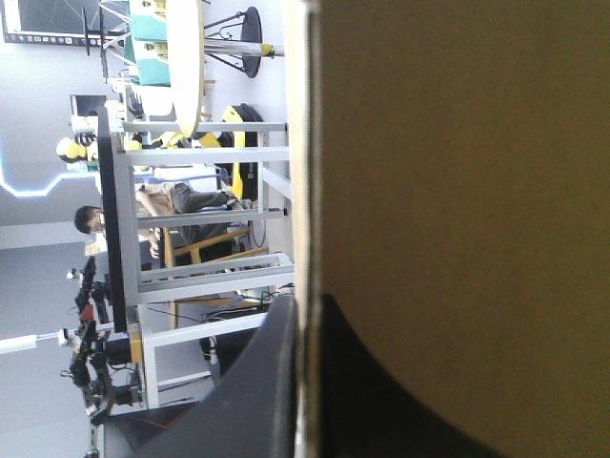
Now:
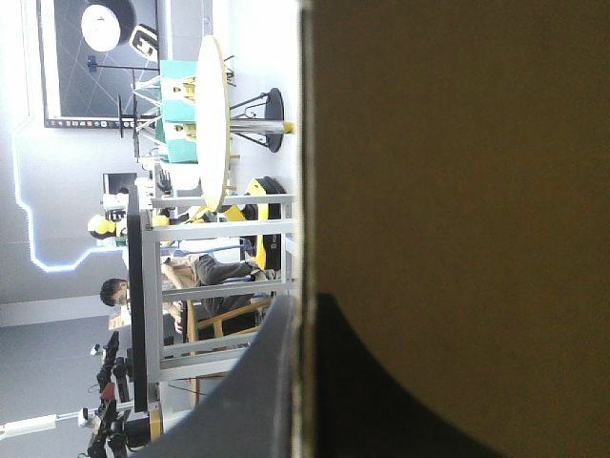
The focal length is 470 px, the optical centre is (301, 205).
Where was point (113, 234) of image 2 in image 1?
[84, 158]
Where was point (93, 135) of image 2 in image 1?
[58, 52]
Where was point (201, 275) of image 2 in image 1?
[177, 203]
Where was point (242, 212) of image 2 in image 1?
[218, 139]
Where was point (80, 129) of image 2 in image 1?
[43, 45]
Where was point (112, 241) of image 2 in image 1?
[84, 166]
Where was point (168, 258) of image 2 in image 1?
[142, 185]
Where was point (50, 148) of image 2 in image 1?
[12, 66]
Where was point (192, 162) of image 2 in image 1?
[164, 85]
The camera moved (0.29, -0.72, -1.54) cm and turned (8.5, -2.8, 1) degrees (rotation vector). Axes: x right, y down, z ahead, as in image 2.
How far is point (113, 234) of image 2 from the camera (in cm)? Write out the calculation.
Same point in image 1: (84, 158)
Lens distortion: small
With the camera's turn undone = (84, 158) rotated by (-8.5, 2.8, -1) degrees = (112, 232)
Disparity in y = 232 − 234 = -2 px, too small to triangulate
Estimated depth ≈ 267.2 cm
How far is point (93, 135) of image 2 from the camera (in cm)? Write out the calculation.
Same point in image 1: (58, 52)
Lens distortion: small
With the camera's turn undone = (58, 52) rotated by (-8.5, 2.8, -1) degrees = (92, 132)
Disparity in y = 132 − 135 = -3 px, too small to triangulate
Estimated depth ≈ 410.2 cm
